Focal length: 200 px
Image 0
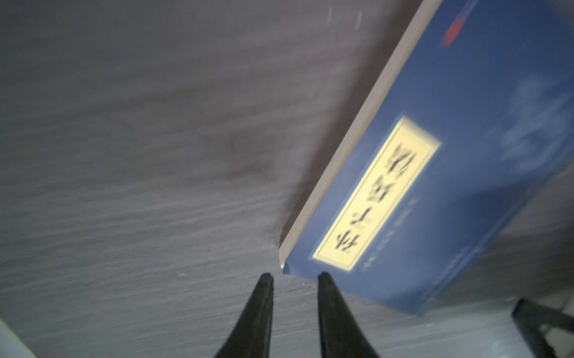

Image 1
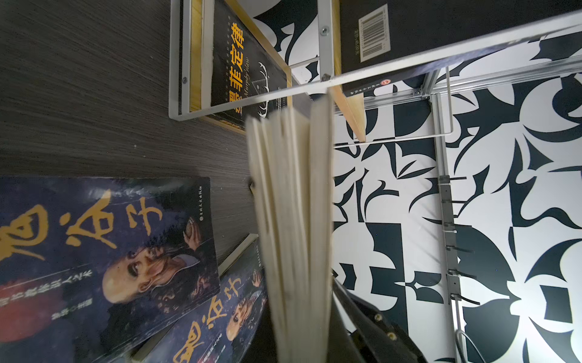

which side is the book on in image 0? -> right
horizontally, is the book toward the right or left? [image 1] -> left
